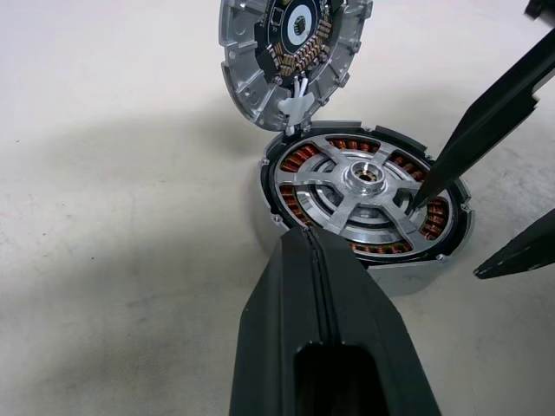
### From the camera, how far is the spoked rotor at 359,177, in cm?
The depth is 14.9 centimeters.

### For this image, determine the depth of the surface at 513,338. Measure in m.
Approximately 0.133 meters.

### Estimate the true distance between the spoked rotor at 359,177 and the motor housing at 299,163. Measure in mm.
29 millimeters or so.

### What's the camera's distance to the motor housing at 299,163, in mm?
Approximately 161 millimeters.

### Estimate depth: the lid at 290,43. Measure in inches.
Close to 5.8 inches.

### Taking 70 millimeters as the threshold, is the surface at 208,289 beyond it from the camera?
Yes

